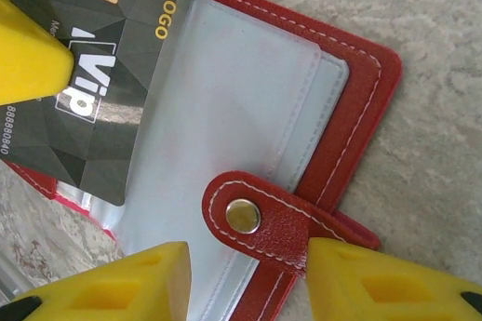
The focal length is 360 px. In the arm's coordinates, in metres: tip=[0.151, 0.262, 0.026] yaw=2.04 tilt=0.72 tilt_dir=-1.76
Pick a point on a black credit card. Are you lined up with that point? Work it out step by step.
Black credit card: pixel (113, 4)
Spot straight below the gripper: (255, 252)
Error right in the picture: about -0.045 m
Error up in the picture: about 0.071 m
Picture right, in the arm's axes = (cos(yaw), sin(yaw)) = (cos(2.04), sin(2.04)) = (-0.452, 0.892)
Picture up, in the arm's axes = (-sin(yaw), cos(yaw)) = (-0.892, -0.452)
Move = error right * picture right + error up * picture up = -0.045 * (-0.452, 0.892) + 0.071 * (-0.892, -0.452) = (-0.043, -0.072) m
Target = tip + move = (0.151, 0.262) + (-0.043, -0.072) = (0.108, 0.190) m
Length of the move = sqrt((-0.043)^2 + (-0.072)^2) = 0.084 m
Lined up (within 0.02 m)? 0.084 >= 0.02, so no
